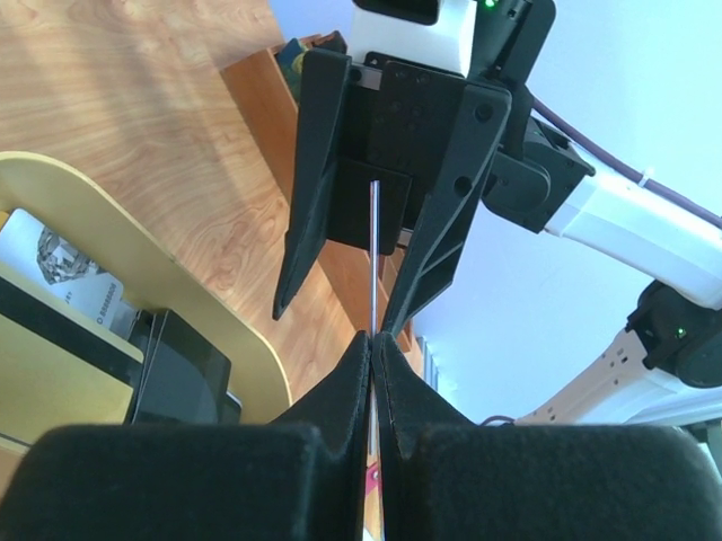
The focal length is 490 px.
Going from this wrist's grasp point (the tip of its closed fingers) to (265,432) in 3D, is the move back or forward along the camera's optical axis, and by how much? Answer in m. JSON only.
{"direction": "back", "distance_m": 0.115}

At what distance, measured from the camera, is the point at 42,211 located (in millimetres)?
195

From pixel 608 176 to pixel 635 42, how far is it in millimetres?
436

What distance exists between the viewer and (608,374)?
48.1 centimetres

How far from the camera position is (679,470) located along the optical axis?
3.1cm

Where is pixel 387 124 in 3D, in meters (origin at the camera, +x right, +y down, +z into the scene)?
(0.013, -0.070, 0.233)

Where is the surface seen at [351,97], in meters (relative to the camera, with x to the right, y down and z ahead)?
(-0.004, -0.083, 0.236)

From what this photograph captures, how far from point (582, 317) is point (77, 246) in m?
0.809

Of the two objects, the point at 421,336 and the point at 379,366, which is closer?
the point at 379,366

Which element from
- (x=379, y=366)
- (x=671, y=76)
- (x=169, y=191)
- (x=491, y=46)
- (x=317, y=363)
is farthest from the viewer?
(x=671, y=76)

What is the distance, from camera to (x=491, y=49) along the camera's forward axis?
0.915 feet

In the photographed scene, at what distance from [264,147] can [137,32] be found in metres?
0.149

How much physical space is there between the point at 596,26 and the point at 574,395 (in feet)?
1.591

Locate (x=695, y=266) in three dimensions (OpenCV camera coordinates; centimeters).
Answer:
(26.4, -0.3, 37.2)

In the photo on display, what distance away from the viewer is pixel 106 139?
0.272 meters

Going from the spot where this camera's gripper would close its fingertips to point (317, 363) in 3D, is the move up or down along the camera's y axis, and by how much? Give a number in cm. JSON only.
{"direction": "down", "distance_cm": 6.2}

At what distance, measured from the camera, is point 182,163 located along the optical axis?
1.095 ft

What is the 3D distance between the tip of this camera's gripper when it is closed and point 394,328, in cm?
6.2

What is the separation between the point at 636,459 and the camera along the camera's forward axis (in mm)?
32

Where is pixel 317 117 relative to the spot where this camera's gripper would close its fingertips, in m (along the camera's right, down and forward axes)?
(-0.024, -0.089, 0.073)

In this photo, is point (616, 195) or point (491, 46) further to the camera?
point (616, 195)

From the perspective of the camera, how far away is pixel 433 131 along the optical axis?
231 mm

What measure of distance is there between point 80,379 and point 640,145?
754 mm

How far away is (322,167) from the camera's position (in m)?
0.222

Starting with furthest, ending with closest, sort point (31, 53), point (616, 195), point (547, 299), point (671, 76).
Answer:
point (547, 299), point (671, 76), point (616, 195), point (31, 53)

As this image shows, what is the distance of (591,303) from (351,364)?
32.07 inches

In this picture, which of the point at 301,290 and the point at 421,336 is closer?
the point at 301,290
